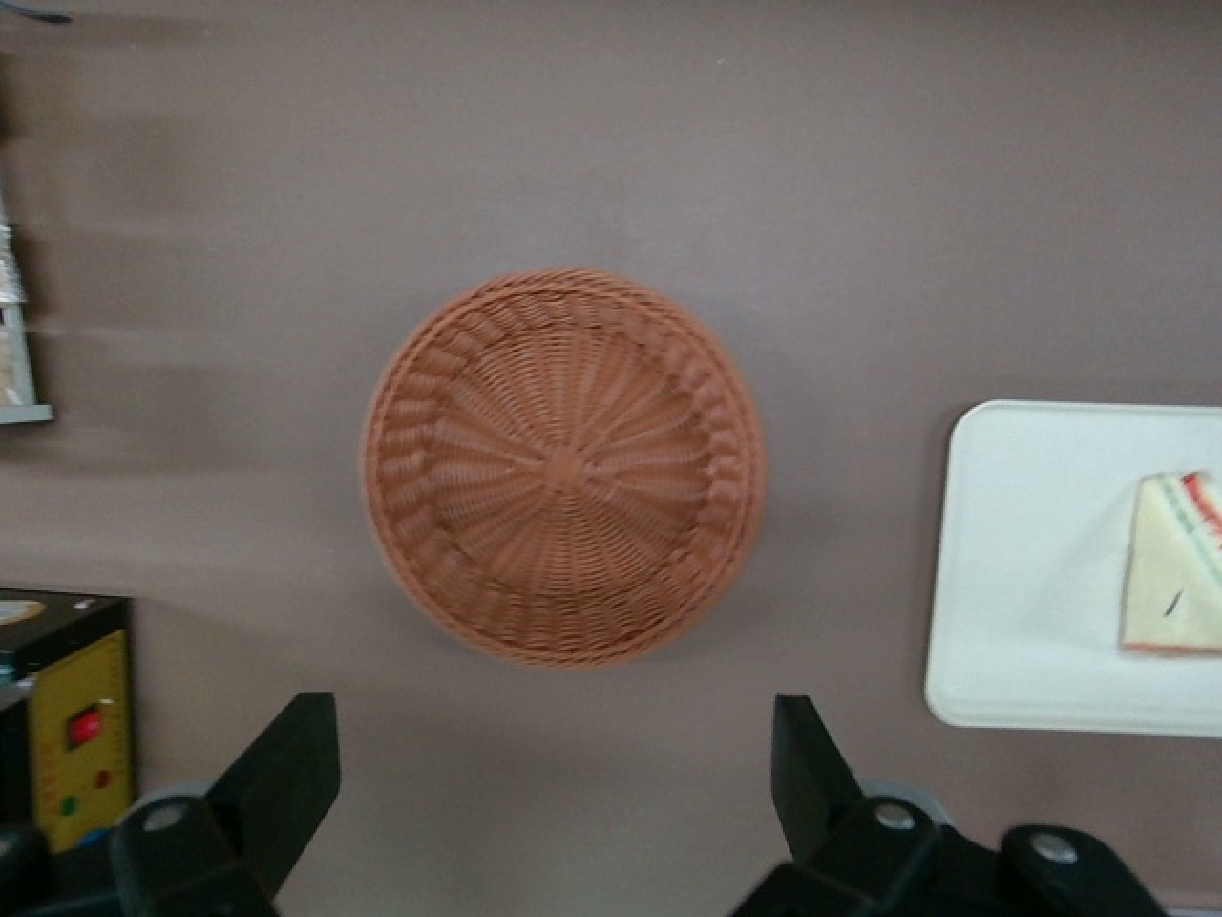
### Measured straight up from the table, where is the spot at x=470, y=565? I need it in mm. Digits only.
16

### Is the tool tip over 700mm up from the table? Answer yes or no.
No

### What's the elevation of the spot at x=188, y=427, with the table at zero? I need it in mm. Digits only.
0

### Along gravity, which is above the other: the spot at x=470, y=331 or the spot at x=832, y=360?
spot at x=470, y=331

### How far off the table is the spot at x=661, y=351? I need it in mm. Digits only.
29

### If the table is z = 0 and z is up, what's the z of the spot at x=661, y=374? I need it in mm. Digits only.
16

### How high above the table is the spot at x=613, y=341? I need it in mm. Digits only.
15

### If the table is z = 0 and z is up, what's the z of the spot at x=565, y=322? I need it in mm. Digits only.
21

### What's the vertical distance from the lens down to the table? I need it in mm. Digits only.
582

